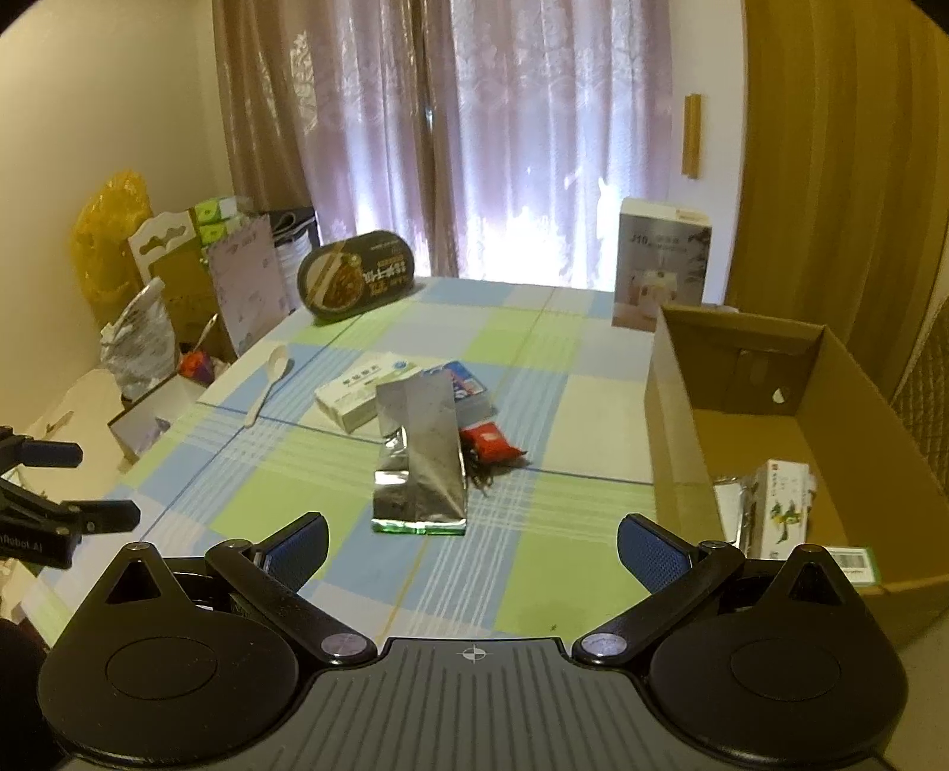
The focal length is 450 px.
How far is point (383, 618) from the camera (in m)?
0.311
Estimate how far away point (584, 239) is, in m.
1.492
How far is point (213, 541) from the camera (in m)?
0.369
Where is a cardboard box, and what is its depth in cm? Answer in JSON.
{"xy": [739, 389], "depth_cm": 45.2}
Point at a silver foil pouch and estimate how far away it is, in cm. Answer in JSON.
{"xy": [420, 493], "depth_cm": 38.5}
